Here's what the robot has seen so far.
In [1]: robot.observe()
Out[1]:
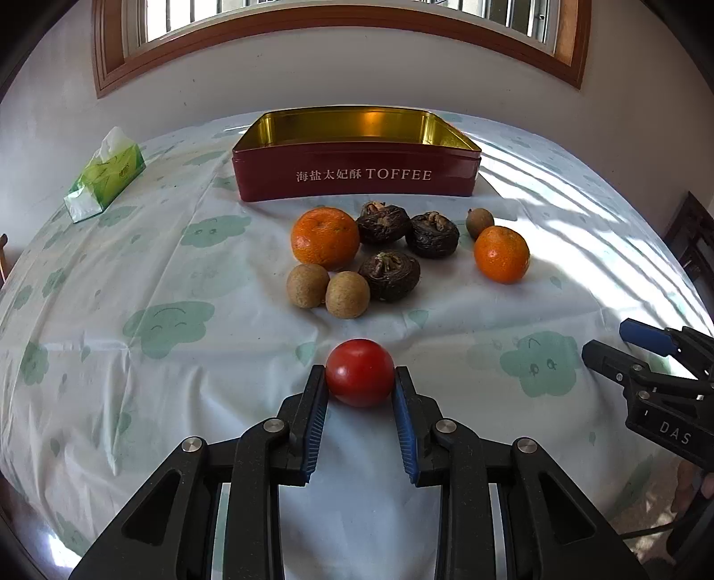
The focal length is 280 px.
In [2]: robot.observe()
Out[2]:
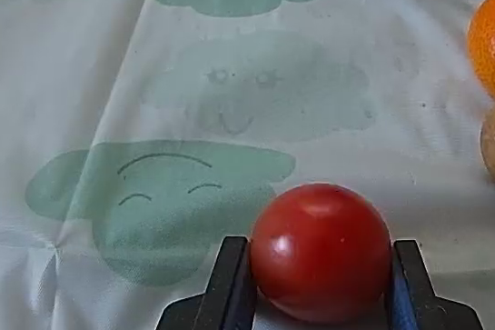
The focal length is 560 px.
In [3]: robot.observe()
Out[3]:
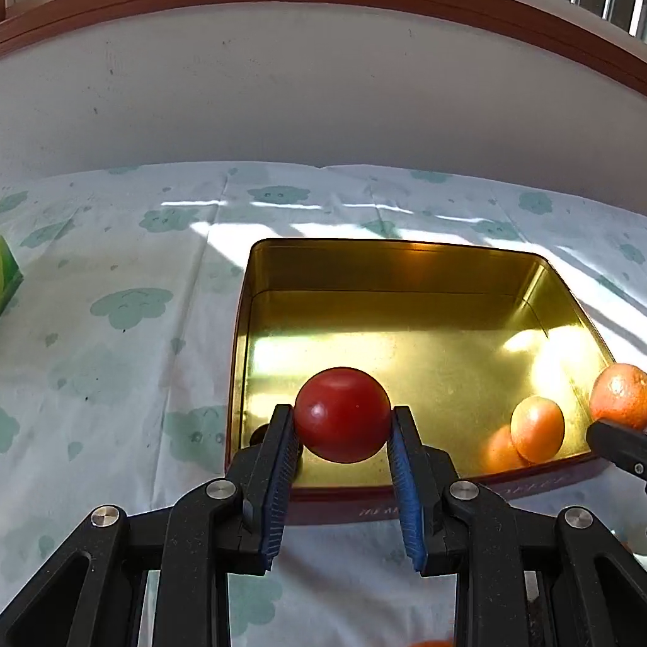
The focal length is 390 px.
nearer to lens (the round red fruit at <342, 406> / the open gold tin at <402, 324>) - the round red fruit
